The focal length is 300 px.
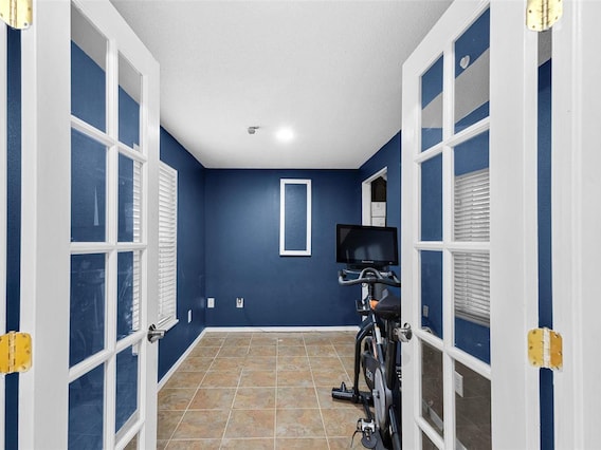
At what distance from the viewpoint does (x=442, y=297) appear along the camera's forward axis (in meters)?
1.10

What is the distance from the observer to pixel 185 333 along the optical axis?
137 inches

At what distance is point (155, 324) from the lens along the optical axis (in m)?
1.31

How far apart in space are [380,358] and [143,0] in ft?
7.60

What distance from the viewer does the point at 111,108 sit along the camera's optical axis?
3.30 feet

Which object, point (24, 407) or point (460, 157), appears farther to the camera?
point (460, 157)

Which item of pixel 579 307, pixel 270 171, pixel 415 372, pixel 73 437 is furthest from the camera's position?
pixel 270 171

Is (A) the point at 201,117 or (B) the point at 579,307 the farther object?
(A) the point at 201,117

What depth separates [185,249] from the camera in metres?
3.56

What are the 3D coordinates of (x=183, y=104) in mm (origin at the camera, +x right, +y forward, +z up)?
(-894, 2227, 922)

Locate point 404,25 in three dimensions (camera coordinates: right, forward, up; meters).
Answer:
(0.49, 1.44, 0.95)

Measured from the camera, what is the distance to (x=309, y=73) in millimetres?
1841

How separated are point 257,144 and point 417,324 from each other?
2609 millimetres

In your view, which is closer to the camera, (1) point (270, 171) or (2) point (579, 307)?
(2) point (579, 307)

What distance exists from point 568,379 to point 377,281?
1.37 m

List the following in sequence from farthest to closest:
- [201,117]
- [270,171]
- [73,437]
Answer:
1. [270,171]
2. [201,117]
3. [73,437]

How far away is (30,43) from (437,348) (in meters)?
1.53

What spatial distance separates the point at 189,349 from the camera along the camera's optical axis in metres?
3.63

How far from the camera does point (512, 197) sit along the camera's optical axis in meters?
0.80

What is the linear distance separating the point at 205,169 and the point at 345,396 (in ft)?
11.4

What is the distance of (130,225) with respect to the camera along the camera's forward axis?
115cm

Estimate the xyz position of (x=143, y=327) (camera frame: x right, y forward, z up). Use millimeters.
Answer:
(-652, 1202, -427)

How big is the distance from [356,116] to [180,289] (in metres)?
2.63
